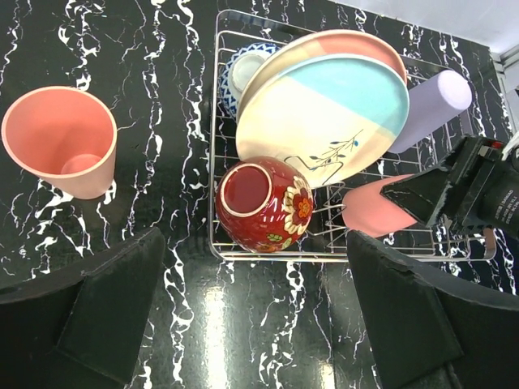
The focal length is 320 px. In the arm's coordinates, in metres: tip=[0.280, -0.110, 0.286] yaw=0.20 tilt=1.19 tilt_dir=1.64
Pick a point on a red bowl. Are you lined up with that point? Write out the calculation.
Red bowl: at (263, 196)
Where the gripper would land if lowered straight down: (186, 273)
Error right in the picture ≈ 0.057 m
Error up in the picture ≈ 0.071 m
Picture right, in the arm's axes = (cos(yaw), sin(yaw)) = (cos(0.20), sin(0.20)) = (0.980, 0.199)
Picture up, in the arm's axes = (-sin(yaw), cos(yaw)) = (-0.199, 0.980)
Move = error right × picture right + error up × picture up = 0.057 × (0.980, 0.199) + 0.071 × (-0.199, 0.980) = (0.042, 0.081) m
Goal = tip + move = (0.280, -0.110) + (0.042, 0.081) = (0.322, -0.029) m
Length of the move = √(0.042² + 0.081²) = 0.091 m
Lined up (within 0.02 m)? 0.091 ≥ 0.02, so no
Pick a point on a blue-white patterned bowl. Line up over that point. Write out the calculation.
Blue-white patterned bowl: at (246, 61)
Where the gripper would land if lowered straight down: (186, 273)
Error right in the picture ≈ 0.038 m
Error up in the picture ≈ 0.246 m
Picture right, in the arm's axes = (cos(yaw), sin(yaw)) = (cos(0.20), sin(0.20)) = (0.980, 0.199)
Picture up, in the arm's axes = (-sin(yaw), cos(yaw)) = (-0.199, 0.980)
Move = error right × picture right + error up × picture up = 0.038 × (0.980, 0.199) + 0.246 × (-0.199, 0.980) = (-0.012, 0.249) m
Goal = tip + move = (0.280, -0.110) + (-0.012, 0.249) = (0.268, 0.139) m
Length of the move = √((-0.012)² + 0.249²) = 0.249 m
Already lined up (within 0.02 m)? 0.249 ≥ 0.02, so no
